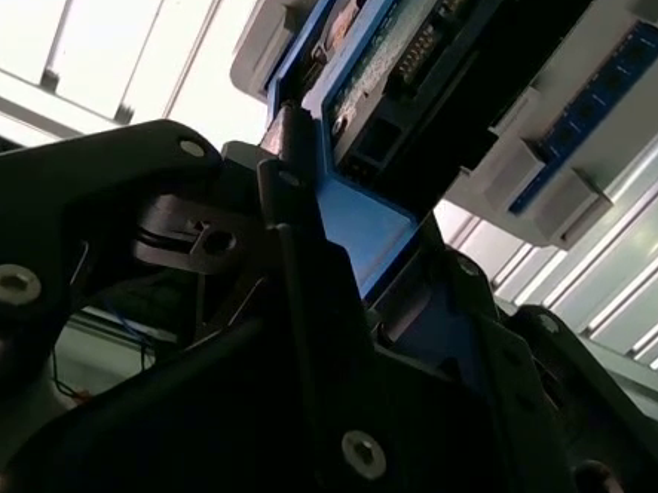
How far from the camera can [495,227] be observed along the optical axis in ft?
1.130

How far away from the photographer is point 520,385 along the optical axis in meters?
0.091

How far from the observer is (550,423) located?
0.087m

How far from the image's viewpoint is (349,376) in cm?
7.5

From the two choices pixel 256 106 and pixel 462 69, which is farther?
pixel 256 106

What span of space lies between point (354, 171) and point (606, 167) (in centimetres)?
23.4

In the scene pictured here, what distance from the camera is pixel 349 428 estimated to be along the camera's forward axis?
69 millimetres

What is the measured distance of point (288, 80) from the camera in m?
0.217

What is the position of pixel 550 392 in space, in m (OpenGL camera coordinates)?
(0.042, -0.028, -0.115)

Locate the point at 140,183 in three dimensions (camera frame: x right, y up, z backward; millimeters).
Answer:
(-31, 10, -94)

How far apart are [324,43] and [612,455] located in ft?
0.494

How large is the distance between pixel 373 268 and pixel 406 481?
7.4 cm

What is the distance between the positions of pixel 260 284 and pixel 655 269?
0.345 meters

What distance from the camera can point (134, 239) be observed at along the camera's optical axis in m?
0.101

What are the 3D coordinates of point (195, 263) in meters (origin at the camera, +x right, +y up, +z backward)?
(-0.024, -0.003, -0.107)

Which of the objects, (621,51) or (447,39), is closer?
(447,39)

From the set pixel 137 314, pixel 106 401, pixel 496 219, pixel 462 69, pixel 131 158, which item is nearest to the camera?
pixel 106 401

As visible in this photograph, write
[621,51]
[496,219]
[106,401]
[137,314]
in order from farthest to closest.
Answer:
[137,314] > [496,219] > [621,51] > [106,401]

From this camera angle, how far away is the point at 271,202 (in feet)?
0.339

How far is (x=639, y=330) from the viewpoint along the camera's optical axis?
0.394m

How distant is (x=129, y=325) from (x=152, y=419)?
1161 mm

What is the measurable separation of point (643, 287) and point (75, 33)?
0.358m

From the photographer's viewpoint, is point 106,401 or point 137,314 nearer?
point 106,401
